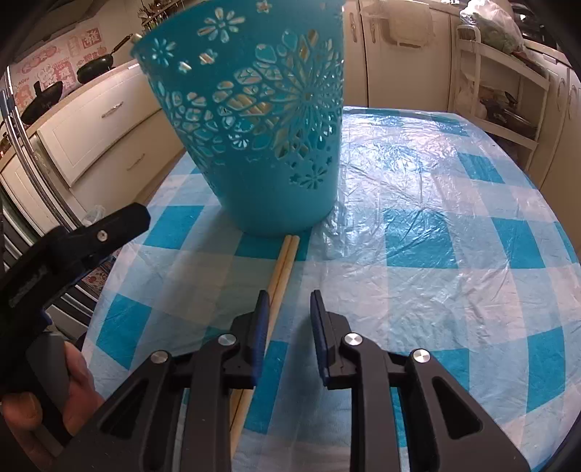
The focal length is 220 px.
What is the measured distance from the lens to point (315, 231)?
16.6 centimetres

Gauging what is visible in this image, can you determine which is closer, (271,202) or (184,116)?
(184,116)

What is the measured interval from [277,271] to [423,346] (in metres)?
0.10

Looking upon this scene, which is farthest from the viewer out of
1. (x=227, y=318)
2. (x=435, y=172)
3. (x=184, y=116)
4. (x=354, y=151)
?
(x=354, y=151)

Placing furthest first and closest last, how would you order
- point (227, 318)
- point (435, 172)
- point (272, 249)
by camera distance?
point (435, 172), point (272, 249), point (227, 318)

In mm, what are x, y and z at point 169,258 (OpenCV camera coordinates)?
(-106, 13, 175)

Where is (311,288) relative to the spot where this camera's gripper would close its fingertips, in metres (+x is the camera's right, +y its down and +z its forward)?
(0.012, -0.009, 0.009)

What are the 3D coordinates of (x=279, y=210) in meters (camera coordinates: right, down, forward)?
(-0.007, -0.022, 0.146)

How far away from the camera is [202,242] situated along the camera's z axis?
0.590 ft

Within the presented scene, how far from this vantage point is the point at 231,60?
0.217ft

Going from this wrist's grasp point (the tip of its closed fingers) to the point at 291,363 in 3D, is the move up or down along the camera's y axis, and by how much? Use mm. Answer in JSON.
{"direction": "down", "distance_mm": 29}

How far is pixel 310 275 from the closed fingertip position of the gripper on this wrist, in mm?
25

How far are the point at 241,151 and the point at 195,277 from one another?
102 millimetres

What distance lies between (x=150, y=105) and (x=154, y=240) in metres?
1.19

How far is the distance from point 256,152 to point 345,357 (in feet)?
0.34

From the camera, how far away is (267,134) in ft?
0.33

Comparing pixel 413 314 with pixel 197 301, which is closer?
pixel 413 314

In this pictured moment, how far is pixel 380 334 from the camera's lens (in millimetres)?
111

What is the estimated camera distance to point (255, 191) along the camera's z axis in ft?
0.43

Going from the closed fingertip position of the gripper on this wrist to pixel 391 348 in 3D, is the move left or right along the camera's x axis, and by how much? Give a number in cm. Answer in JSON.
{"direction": "right", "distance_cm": 5.5}

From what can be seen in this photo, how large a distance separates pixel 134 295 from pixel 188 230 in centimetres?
7.9

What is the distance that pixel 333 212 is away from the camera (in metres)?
0.18

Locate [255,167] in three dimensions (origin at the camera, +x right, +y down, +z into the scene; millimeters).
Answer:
(-19, -41, 116)

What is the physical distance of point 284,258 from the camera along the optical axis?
153 millimetres

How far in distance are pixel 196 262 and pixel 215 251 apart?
0.02 meters

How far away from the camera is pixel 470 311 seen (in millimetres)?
103

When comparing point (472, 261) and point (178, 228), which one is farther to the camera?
point (178, 228)
